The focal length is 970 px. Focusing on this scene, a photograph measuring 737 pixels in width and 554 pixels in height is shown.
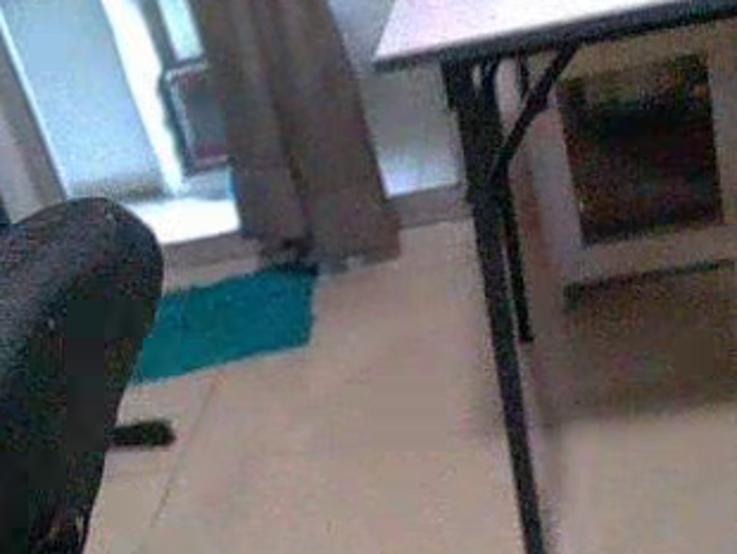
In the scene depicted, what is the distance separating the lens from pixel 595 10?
82.2 cm

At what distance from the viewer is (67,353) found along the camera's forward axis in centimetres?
7.7

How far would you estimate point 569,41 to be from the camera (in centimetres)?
83.1

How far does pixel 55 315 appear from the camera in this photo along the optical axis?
75 millimetres

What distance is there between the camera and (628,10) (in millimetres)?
810
